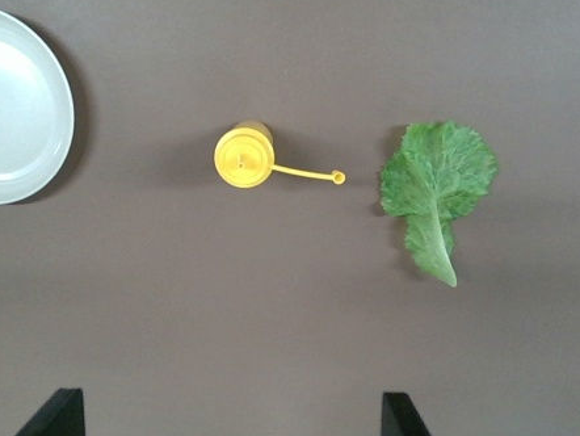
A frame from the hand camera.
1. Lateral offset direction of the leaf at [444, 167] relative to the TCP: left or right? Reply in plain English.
In the photo, the leaf at [444, 167] is found to the right of the gripper.
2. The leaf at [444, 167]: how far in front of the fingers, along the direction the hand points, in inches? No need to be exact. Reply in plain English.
The approach-axis offset between the TCP and the leaf at [444, 167] is 15 in.
